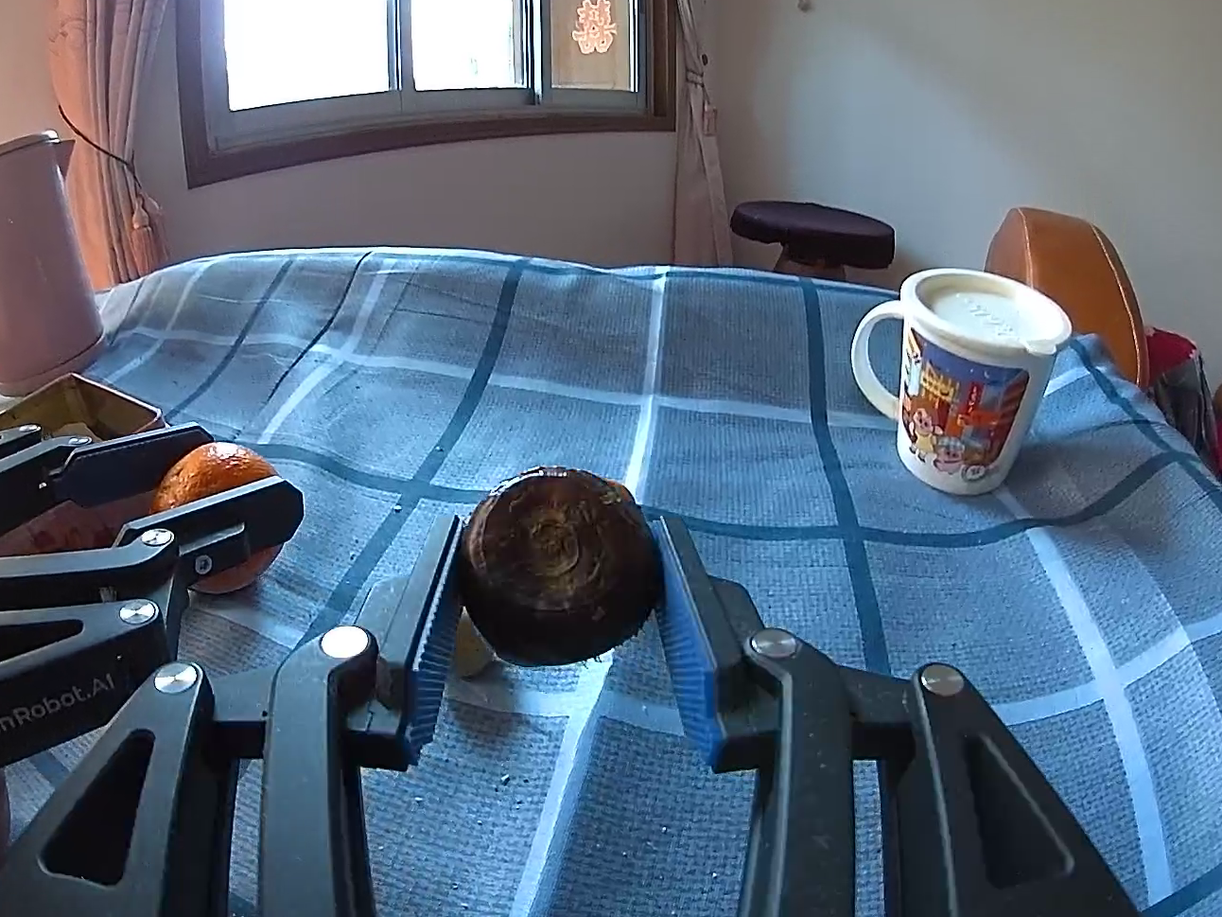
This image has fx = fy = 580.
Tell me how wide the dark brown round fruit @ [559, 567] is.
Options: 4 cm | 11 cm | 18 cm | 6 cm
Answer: 4 cm
